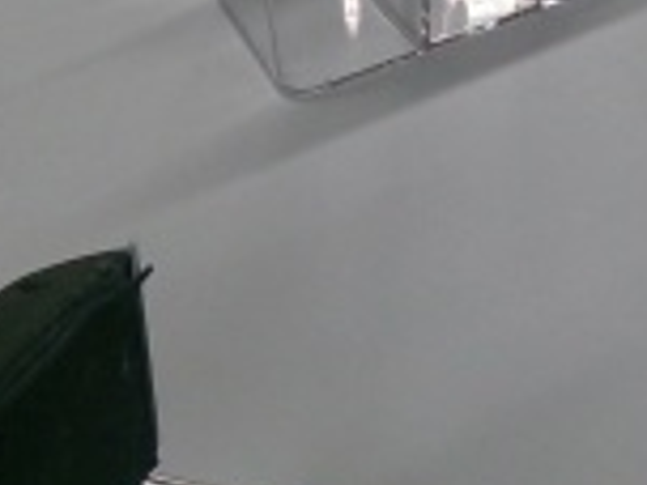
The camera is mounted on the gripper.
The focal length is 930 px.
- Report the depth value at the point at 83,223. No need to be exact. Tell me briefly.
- Somewhere near 24 cm.
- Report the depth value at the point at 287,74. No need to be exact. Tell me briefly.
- Somewhere near 25 cm.
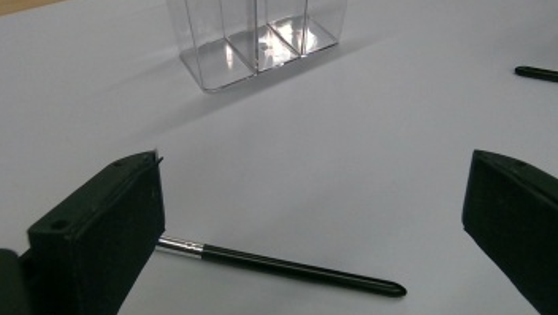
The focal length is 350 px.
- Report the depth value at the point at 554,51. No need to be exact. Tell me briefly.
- Somewhere near 30 cm.
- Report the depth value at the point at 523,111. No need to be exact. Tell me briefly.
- Somewhere near 25 cm.
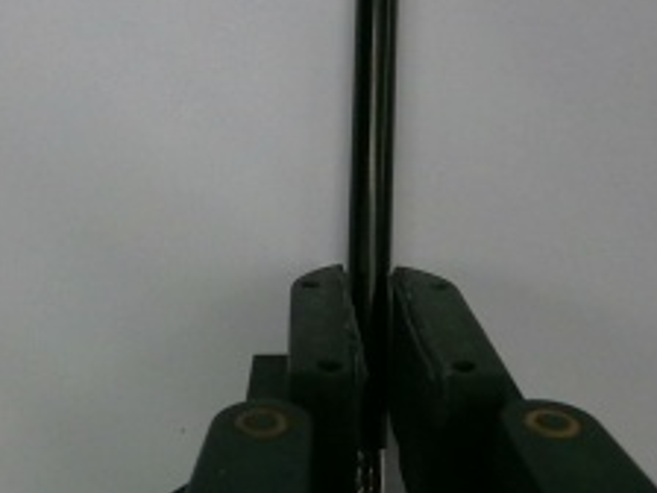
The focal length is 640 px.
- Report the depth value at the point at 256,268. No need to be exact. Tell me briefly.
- Somewhere near 11 cm.
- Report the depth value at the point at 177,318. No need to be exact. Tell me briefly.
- Somewhere near 11 cm.
